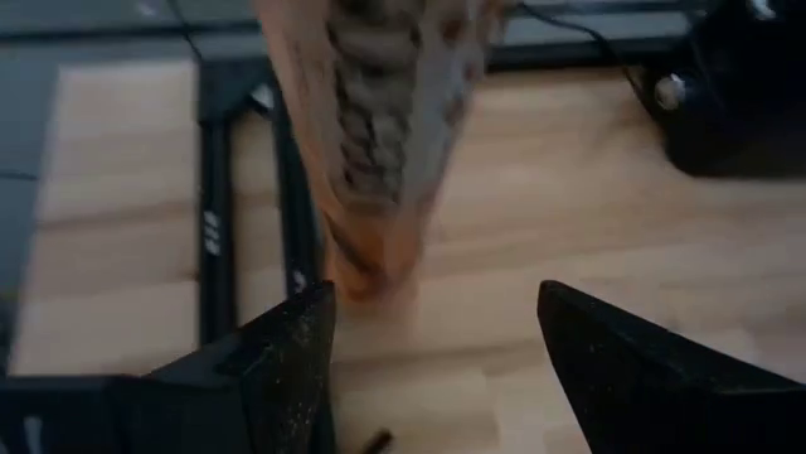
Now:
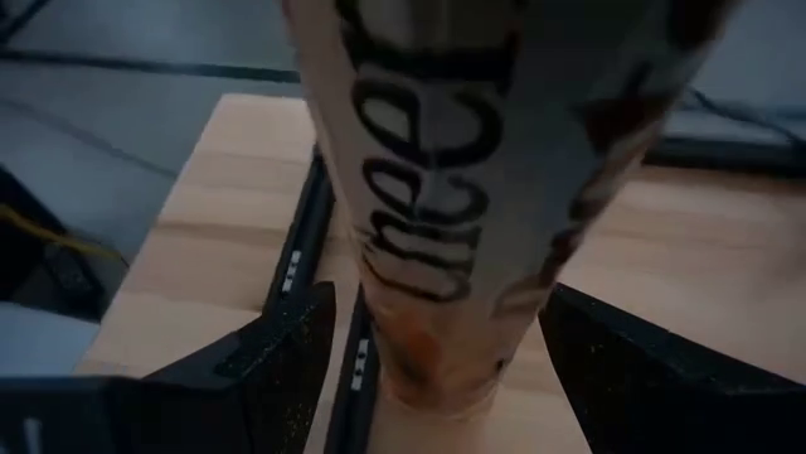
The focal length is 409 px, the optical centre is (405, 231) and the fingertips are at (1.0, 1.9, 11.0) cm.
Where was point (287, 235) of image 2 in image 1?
[193, 201]
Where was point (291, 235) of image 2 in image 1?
[197, 200]
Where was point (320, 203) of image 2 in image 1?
[218, 162]
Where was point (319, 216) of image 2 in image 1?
[221, 175]
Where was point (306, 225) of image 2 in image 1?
[210, 187]
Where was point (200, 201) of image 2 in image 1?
[83, 191]
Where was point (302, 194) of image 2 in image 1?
[196, 159]
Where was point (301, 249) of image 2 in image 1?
[213, 209]
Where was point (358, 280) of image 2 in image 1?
[281, 221]
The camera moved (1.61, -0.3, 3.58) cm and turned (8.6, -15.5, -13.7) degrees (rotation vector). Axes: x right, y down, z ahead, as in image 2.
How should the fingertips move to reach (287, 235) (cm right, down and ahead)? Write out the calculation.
Same point in image 1: (193, 201)
Lens distortion: small
With the camera's turn undone = (193, 201) rotated by (-8.6, 15.5, 13.7) degrees = (324, 230)
Parallax in x = 324 − 287 = 37 px
Pixels from centre = 324 − 405 = -81 px
Depth = (focal length × move right − pixels from centre × move ahead) ÷ parallax = (409 × 1.61 − (-81) × 3.58) ÷ 37 = (658.49 − (-289.98)) ÷ 37 = 948.47 ÷ 37 = 25.6 cm
Right of the camera = (x − centre x) × depth ÷ focal length = (287 − 405) × 25.6 ÷ 409 = -7.4 cm
Down from the camera = (y − centre y) × depth ÷ focal length = (235 − 231) × 25.6 ÷ 409 = 0.3 cm
From the fingertips = (right, down, depth) − fingertips = (-7.4, 0.3, 25.6) − (1.0, 1.9, 11.0) = (-8.4, -1.6, 14.6) cm
Between the fingers? no
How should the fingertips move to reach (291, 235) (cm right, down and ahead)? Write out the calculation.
Same point in image 1: (197, 200)
Lens distortion: small
With the camera's turn undone = (197, 200) rotated by (-8.6, 15.5, 13.7) degrees = (327, 230)
Parallax in x = 327 − 291 = 36 px
Pixels from centre = 327 − 405 = -78 px
Depth = (focal length × move right − pixels from centre × move ahead) ÷ parallax = (409 × 1.61 − (-78) × 3.58) ÷ 36 = (658.49 − (-279.24)) ÷ 36 = 937.73 ÷ 36 = 26.0 cm
Right of the camera = (x − centre x) × depth ÷ focal length = (291 − 405) × 26.0 ÷ 409 = -7.2 cm
Down from the camera = (y − centre y) × depth ÷ focal length = (235 − 231) × 26.0 ÷ 409 = 0.3 cm
From the fingertips = (right, down, depth) − fingertips = (-7.2, 0.3, 26.0) − (1.0, 1.9, 11.0) = (-8.2, -1.6, 15.0) cm
Between the fingers? no
